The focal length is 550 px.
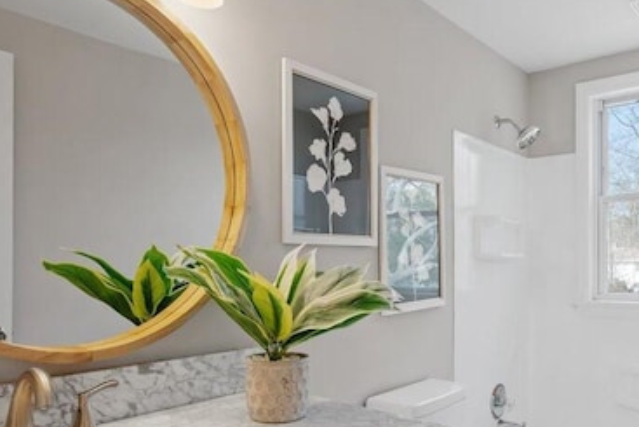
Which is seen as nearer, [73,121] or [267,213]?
[73,121]

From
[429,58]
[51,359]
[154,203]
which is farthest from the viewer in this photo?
[429,58]

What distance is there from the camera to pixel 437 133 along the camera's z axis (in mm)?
2329

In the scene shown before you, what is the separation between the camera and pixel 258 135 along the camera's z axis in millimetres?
1606

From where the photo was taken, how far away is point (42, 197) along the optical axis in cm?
119

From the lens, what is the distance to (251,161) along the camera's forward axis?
1570 millimetres

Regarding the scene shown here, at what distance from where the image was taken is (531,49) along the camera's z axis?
9.17 feet

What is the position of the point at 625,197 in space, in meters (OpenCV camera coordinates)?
(1.64, -0.08, 2.78)

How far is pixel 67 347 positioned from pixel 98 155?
420mm

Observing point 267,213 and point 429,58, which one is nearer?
point 267,213

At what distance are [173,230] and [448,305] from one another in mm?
1338

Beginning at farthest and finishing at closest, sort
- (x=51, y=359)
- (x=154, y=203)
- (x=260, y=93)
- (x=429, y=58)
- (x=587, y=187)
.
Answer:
(x=587, y=187) → (x=429, y=58) → (x=260, y=93) → (x=154, y=203) → (x=51, y=359)

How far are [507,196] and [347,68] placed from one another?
132 cm

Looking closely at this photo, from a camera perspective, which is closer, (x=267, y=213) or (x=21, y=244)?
(x=21, y=244)

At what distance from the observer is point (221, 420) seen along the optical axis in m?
1.21

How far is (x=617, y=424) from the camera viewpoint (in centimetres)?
258

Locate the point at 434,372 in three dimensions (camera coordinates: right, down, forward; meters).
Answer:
(0.48, 0.66, 2.19)

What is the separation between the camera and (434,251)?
2.23m

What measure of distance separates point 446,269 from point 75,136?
154 cm

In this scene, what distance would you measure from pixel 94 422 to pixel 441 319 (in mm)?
1476

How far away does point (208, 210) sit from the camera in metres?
1.47

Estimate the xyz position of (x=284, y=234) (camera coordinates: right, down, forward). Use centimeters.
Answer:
(-10, 7, 163)

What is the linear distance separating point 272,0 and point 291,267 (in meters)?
0.87
